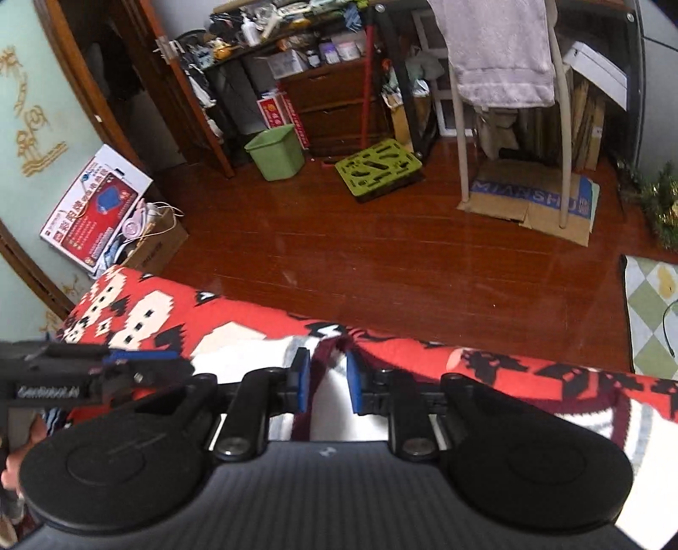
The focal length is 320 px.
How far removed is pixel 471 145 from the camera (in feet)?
3.985

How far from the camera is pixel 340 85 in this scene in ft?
3.968

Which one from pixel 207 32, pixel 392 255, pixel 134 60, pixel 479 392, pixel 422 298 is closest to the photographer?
pixel 479 392

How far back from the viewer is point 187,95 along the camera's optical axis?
145.4 cm

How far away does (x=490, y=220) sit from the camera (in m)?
0.903

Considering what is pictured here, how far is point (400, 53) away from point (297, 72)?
1.849 ft

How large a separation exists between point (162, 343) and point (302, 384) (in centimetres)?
19.7

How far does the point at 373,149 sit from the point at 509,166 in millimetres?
591

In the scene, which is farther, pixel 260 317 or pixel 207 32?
pixel 207 32

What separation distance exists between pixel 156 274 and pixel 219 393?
1.546 meters

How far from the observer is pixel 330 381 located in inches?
6.67

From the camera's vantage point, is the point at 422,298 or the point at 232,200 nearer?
the point at 422,298

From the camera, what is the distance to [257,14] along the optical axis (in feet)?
3.813

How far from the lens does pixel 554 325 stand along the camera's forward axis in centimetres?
60.9

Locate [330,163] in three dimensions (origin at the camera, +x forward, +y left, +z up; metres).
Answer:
(1.502, -0.020, 0.578)

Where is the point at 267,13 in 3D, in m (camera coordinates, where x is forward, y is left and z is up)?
(1.129, 0.292, 1.319)

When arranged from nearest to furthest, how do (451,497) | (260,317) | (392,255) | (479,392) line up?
(451,497) → (479,392) → (260,317) → (392,255)

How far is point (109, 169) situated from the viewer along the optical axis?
1162 mm

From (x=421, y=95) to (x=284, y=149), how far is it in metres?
0.698

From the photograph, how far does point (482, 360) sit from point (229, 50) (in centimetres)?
186.6

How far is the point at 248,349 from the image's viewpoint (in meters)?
0.200

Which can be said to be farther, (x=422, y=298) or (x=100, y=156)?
(x=100, y=156)

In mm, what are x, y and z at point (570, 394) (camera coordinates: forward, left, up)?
(120, -128, -61)
